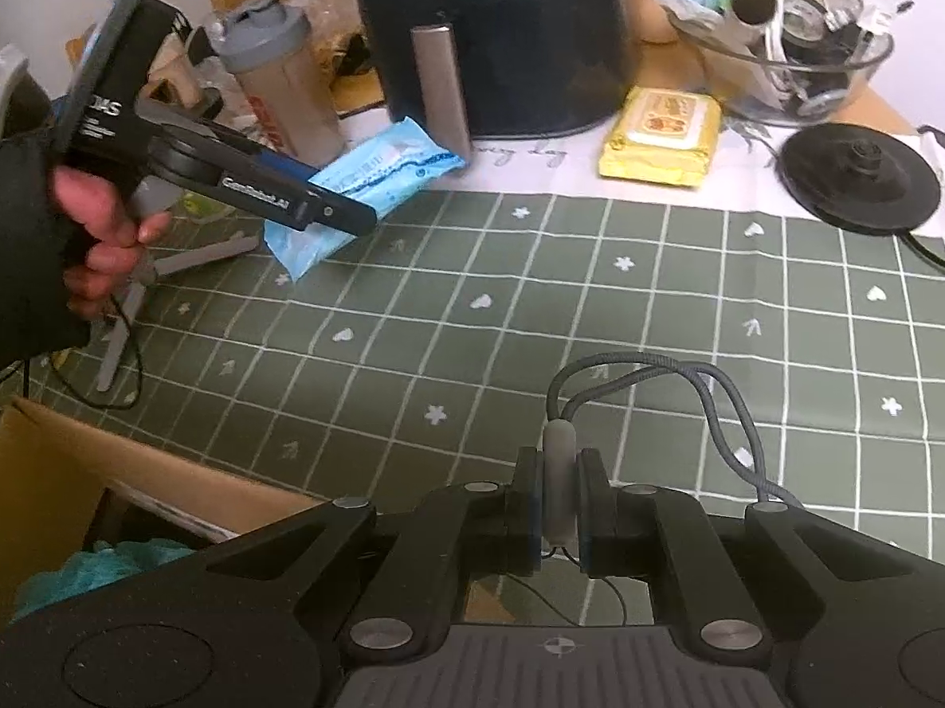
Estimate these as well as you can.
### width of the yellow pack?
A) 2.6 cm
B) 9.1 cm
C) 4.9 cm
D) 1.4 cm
B) 9.1 cm

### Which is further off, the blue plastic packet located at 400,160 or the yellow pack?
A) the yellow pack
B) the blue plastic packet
A) the yellow pack

